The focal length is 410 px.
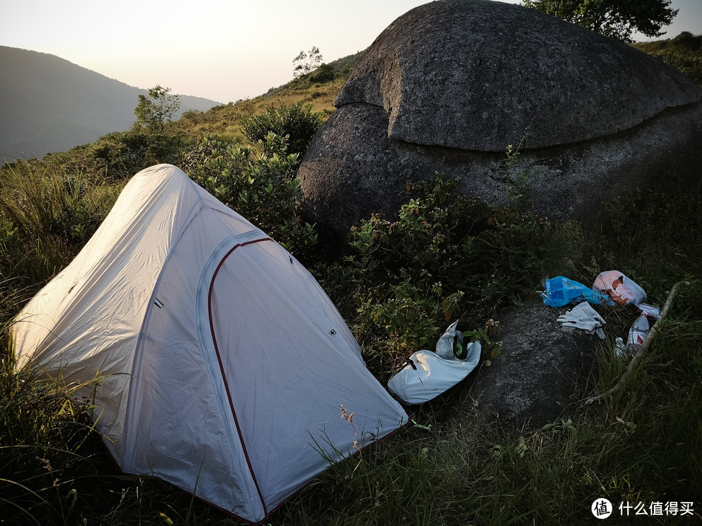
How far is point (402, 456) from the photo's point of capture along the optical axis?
258cm

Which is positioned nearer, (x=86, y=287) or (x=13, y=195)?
(x=86, y=287)

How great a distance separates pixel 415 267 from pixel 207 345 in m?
2.22

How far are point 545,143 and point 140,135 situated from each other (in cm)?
1205

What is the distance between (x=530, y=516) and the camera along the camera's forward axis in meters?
2.16

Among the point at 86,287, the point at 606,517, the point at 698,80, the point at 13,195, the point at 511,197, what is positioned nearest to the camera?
the point at 606,517

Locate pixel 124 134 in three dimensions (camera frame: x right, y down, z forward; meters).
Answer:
(-7.30, -4.14, 13.27)

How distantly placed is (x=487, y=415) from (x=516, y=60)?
3.68m

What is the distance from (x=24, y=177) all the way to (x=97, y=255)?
405cm

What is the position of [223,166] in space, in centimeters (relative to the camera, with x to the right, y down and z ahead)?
(-155, -118, 502)

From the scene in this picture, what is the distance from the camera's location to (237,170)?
516 cm

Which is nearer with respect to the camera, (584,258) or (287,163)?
(584,258)

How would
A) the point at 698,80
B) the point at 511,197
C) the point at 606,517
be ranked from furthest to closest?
the point at 698,80
the point at 511,197
the point at 606,517

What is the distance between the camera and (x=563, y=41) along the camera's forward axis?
4598 mm

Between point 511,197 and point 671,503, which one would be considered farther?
point 511,197

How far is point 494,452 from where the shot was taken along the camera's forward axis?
249cm

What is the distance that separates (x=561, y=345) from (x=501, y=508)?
1391 mm

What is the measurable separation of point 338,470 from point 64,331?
2013 mm

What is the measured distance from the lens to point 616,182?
4559 millimetres

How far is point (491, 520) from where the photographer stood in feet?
6.89

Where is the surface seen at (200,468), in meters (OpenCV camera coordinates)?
(-0.82, 1.12, 2.25)

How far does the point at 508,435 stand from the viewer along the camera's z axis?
2.55 meters

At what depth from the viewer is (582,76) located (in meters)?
4.41
